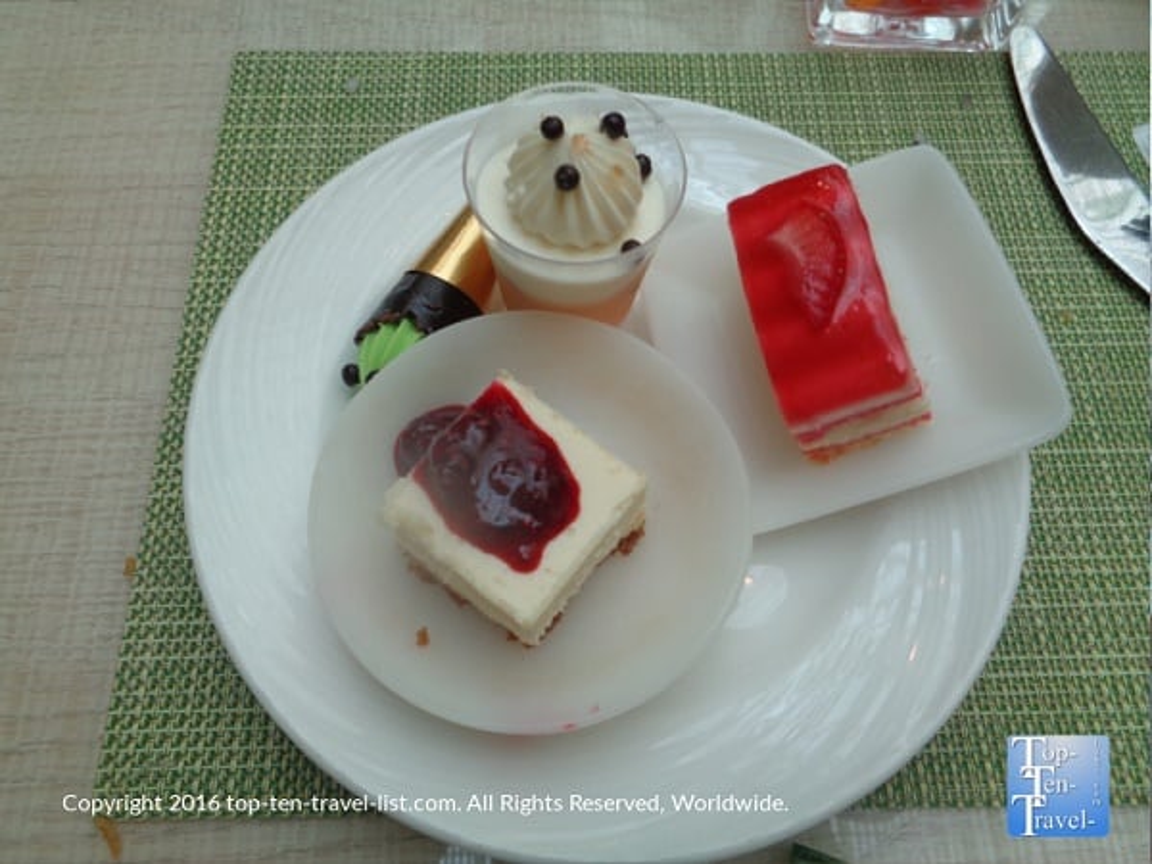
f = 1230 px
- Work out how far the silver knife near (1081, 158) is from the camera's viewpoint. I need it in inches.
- 16.8 inches
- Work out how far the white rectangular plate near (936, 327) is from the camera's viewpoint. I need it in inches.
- 14.6 inches
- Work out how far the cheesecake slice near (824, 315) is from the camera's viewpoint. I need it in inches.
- 13.8 inches
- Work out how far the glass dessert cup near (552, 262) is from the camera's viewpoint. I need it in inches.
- 13.6 inches
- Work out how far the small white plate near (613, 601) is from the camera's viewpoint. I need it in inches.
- 13.5 inches
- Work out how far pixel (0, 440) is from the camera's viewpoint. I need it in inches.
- 15.2 inches
